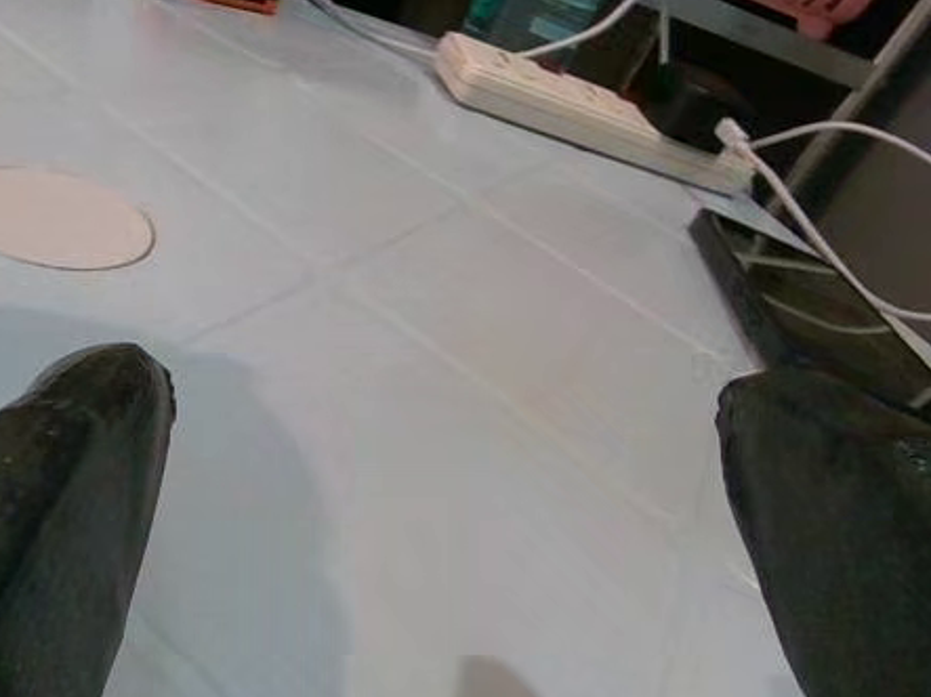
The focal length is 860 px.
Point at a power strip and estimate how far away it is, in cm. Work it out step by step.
Location: (587, 89)
Edges: (434, 60), (751, 173)
Apparent size = sqrt((751 - 434)^2 + (173 - 60)^2) = 337 px
True size: about 19.9 cm
Depth = focal length * true size / apparent size = 860 * 19.9 / 337 = 50.8 cm
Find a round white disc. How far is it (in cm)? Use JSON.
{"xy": [45, 217], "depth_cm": 20.7}
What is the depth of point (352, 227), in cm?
26.9
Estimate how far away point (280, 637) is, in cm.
12.8
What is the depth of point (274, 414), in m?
0.173
